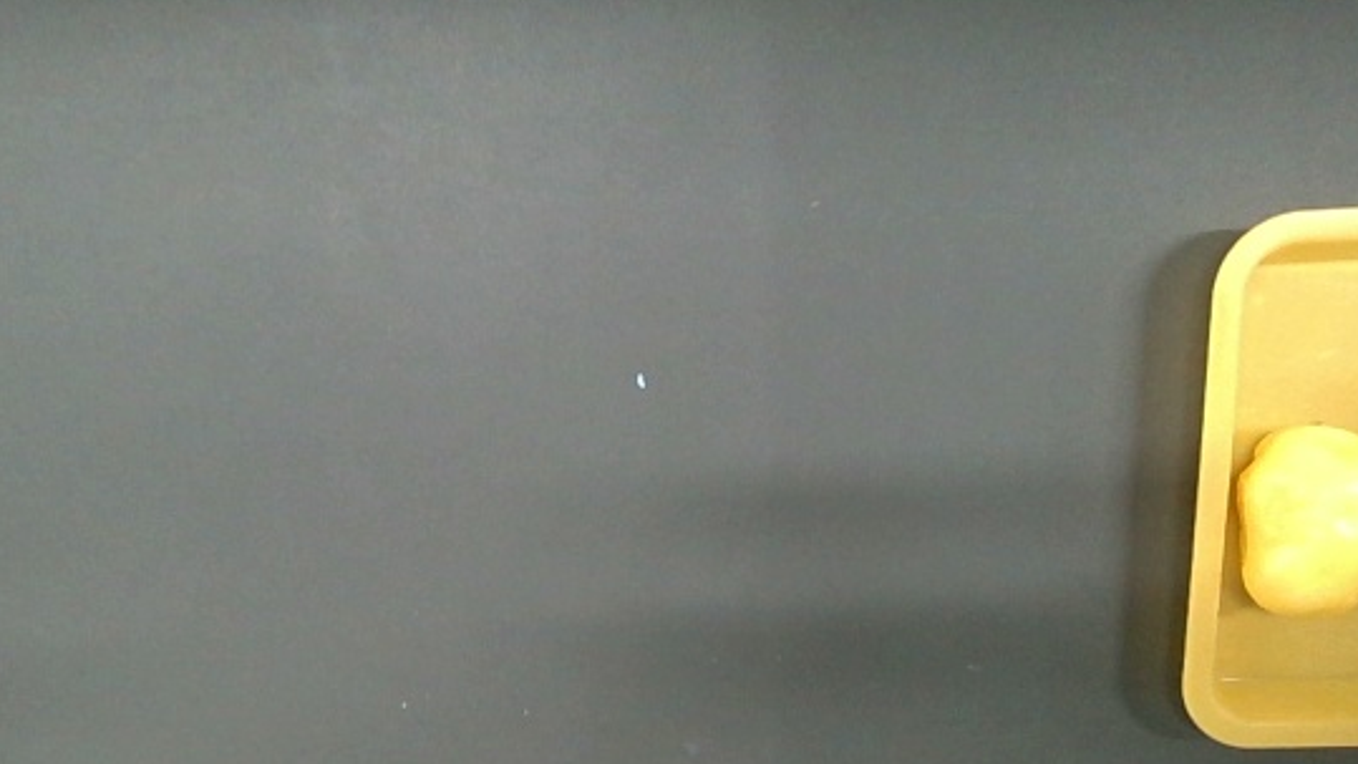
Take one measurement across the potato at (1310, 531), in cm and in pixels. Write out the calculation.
Actual span ≈ 9.0 cm
Opposite edges: (1310, 427), (1310, 613)
Apparent span = 613 - 427 = 186 px
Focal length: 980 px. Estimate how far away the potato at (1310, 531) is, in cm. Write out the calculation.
Distance from the camera = focal length × actual span / apparent span = 980 × 9.0 / 186 = 47.4 cm
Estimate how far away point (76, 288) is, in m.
0.500
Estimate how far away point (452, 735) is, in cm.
53.7
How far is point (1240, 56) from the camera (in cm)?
45.2
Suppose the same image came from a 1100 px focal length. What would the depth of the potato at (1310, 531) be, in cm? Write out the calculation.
Distance from the camera = focal length × actual span / apparent span = 1100 × 9.0 / 186 = 53.2 cm
